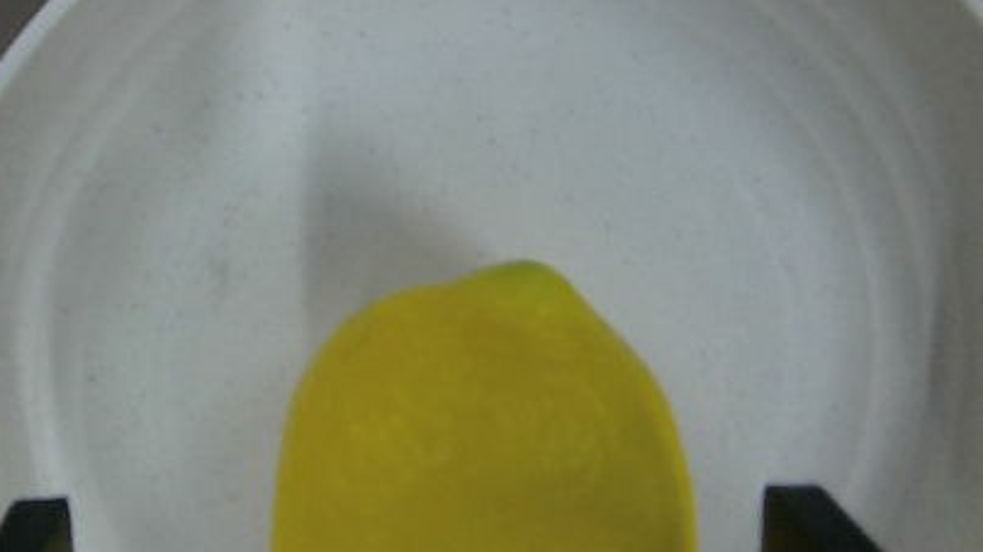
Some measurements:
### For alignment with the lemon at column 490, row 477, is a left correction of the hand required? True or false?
False.

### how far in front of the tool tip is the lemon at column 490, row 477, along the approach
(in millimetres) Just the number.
17

